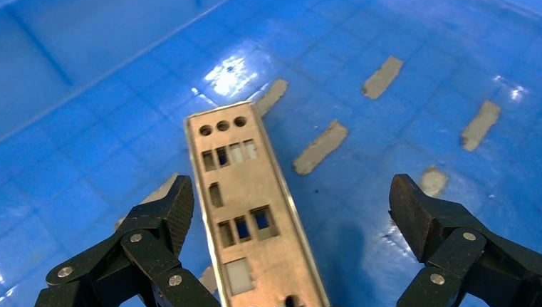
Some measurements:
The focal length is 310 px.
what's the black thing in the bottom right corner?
that's one of the gripper's fingers.
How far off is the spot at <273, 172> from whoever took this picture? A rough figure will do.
The spot at <273, 172> is at a depth of 173 millimeters.
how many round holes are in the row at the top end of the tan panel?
there are three round holes in that row.
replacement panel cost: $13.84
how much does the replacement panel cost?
$13.84
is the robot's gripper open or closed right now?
the gripper is open, with its two fingers spread apart.
